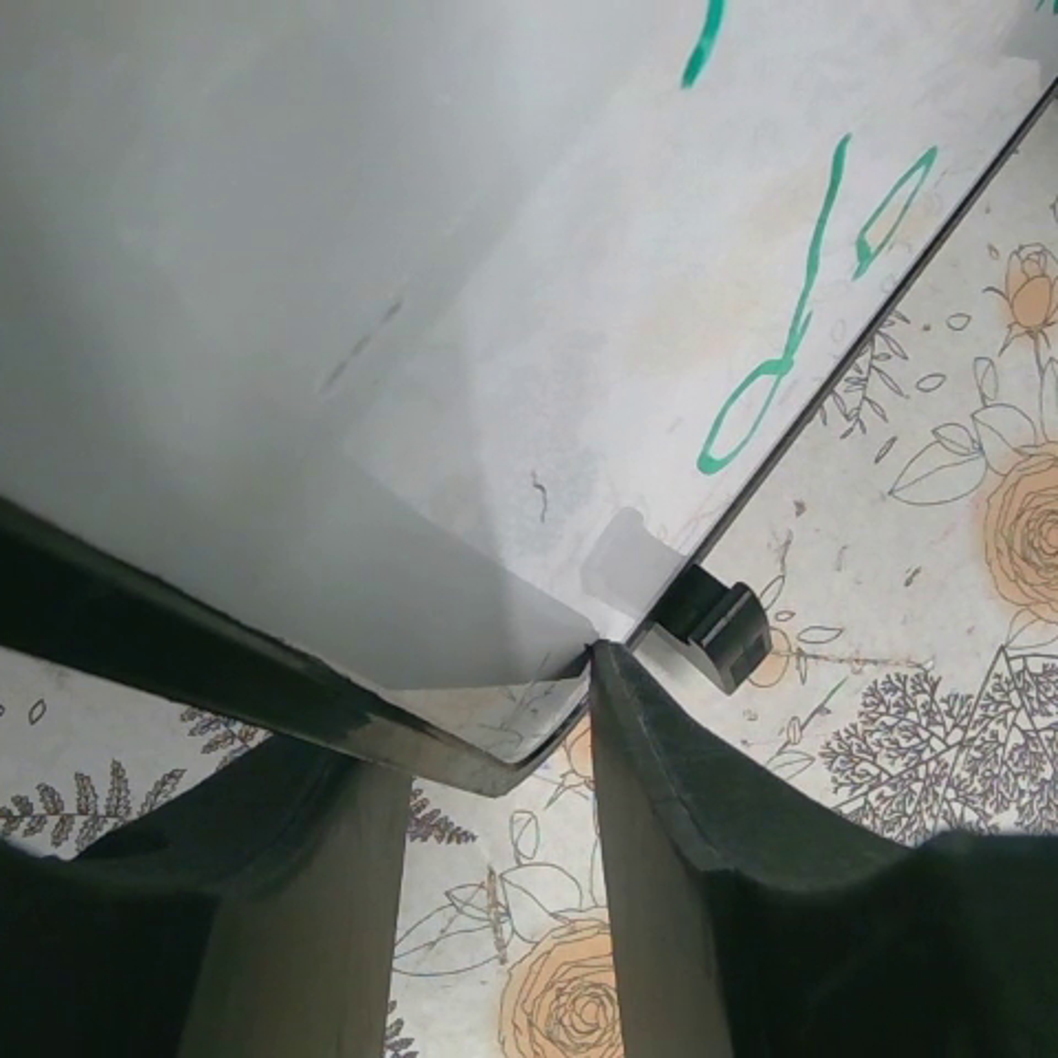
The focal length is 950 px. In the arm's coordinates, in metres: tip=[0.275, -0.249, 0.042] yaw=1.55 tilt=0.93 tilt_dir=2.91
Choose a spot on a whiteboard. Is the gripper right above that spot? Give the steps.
Whiteboard: at (362, 296)
Where the gripper would land: (506, 657)
Gap right in the picture ≈ -0.032 m
Gap up in the picture ≈ 0.028 m
Picture right, in the arm's axes = (cos(yaw), sin(yaw)) = (cos(1.55), sin(1.55)) = (0.021, 1.000)
Picture up, in the arm's axes = (-sin(yaw), cos(yaw)) = (-1.000, 0.021)
Move = gap right × picture right + gap up × picture up = -0.032 × (0.021, 1.000) + 0.028 × (-1.000, 0.021) = (-0.029, -0.031) m
Target = tip + move = (0.275, -0.249) + (-0.029, -0.031) = (0.246, -0.280) m
Length of the move = √((-0.029)² + (-0.031)²) = 0.042 m
Lined up (within 0.02 m)? 0.042 ≥ 0.02, so no
